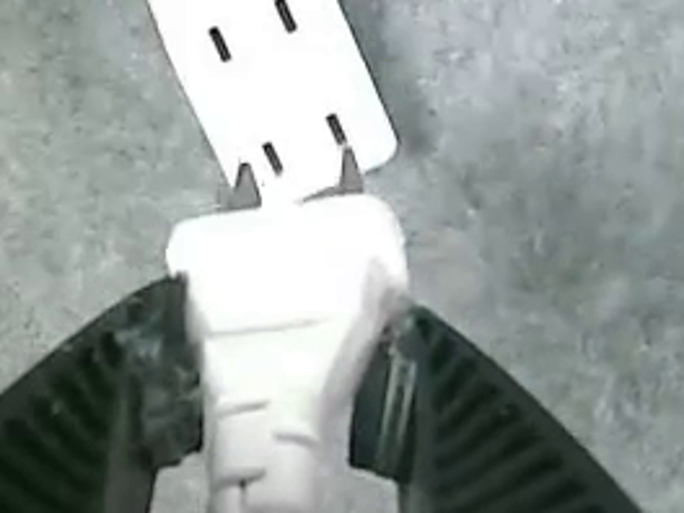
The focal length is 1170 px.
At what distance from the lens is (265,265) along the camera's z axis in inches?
5.07

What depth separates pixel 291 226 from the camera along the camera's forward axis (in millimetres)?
131

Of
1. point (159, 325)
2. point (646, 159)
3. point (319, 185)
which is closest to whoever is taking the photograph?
point (159, 325)

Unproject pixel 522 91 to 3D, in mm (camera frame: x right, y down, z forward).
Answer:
(33, -30, 214)

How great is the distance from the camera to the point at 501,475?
0.104 metres

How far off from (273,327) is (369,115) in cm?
7.6

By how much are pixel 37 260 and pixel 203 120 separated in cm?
4.8

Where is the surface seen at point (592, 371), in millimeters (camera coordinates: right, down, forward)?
(50, 23, 237)

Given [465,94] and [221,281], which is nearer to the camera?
[221,281]

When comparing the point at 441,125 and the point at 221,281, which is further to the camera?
the point at 441,125

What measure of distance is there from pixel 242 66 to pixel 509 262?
0.070 m

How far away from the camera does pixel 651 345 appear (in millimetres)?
236

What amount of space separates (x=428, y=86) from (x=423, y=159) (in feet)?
0.046

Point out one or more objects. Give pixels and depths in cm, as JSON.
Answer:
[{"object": "white outlet socket", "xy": [265, 55], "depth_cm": 18.8}]

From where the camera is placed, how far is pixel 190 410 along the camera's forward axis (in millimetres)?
119

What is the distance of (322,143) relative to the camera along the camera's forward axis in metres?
0.195

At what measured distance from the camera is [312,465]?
0.119 metres

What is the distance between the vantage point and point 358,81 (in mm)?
191
